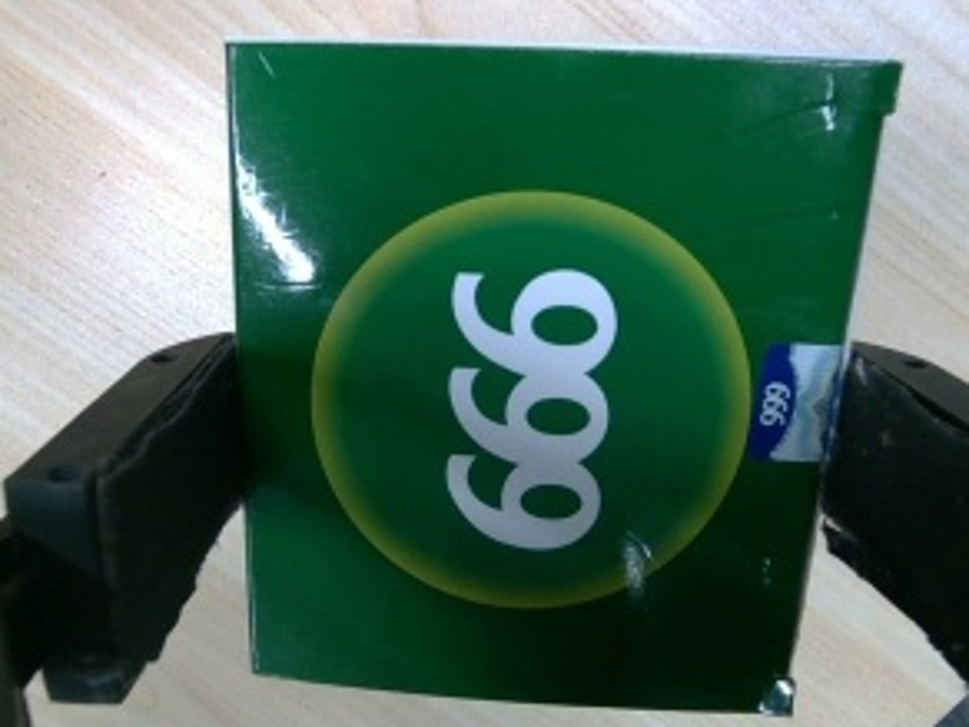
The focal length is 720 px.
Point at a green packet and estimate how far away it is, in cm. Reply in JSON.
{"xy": [552, 227], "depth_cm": 8.0}
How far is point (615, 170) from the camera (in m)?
0.078
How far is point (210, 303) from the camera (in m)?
0.166
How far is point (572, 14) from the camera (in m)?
0.147
